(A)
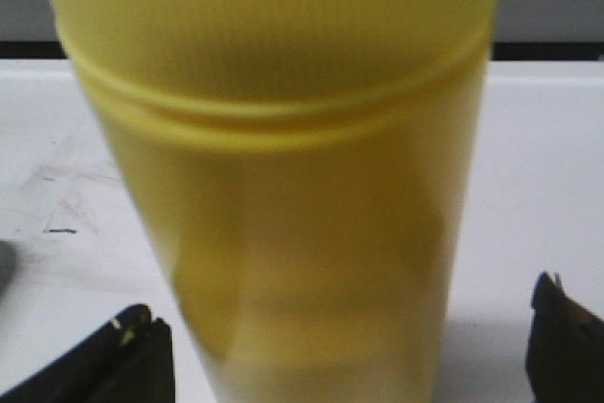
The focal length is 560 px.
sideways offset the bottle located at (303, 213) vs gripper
Left: 0.3 inches.
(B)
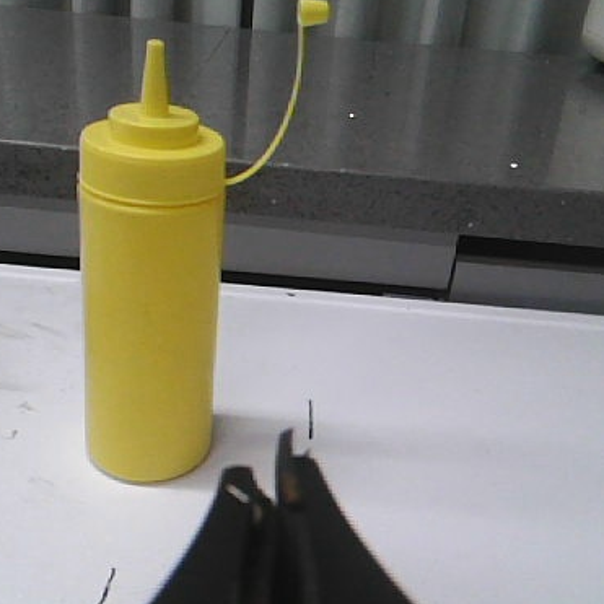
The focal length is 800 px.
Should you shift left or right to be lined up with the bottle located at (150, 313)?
Left.
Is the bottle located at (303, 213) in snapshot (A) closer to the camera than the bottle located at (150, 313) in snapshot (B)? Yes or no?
Yes.
